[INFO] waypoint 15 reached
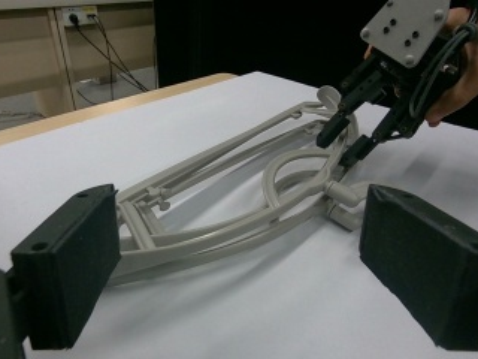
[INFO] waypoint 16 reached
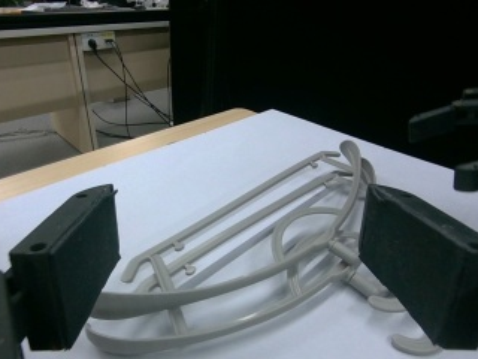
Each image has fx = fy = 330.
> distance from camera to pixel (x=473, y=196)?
Somewhere near 45.6 cm.
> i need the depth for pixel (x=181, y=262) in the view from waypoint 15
Estimated at 23.2 cm.
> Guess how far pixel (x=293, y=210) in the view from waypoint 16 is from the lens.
Somewhere near 40.1 cm.
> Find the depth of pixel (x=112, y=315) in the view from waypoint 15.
20.6 cm, roughly.
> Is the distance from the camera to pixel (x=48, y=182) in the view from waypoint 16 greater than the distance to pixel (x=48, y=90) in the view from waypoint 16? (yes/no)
no
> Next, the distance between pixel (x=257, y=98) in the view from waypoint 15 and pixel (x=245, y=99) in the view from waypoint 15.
Close to 2.2 cm.
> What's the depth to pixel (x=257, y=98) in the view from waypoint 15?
Its depth is about 55.8 cm.
